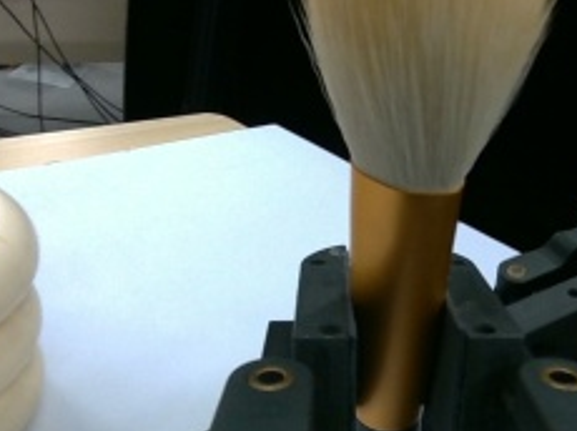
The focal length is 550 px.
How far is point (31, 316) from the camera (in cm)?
21.2
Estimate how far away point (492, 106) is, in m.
0.07
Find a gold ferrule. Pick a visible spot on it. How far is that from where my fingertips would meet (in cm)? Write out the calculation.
Where the fingertips would meet: pixel (384, 292), depth ≈ 11.4 cm
Gold ferrule: pixel (402, 224), depth ≈ 7.9 cm
Ahead = object depth - fingertip depth = 7.9 - 11.4 = -3.5 cm
Right of the fingertips ≈ 0.0 cm
Down from the fingertips ≈ -1.2 cm
Total distance = sqrt(ahead^2 + right^2 + down^2) = sqrt((-3.5)^2 + 0.0^2 + (-1.2)^2) = 3.7 cm
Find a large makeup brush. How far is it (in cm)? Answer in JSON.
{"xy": [425, 23], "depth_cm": 6.3}
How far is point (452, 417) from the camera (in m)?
0.08
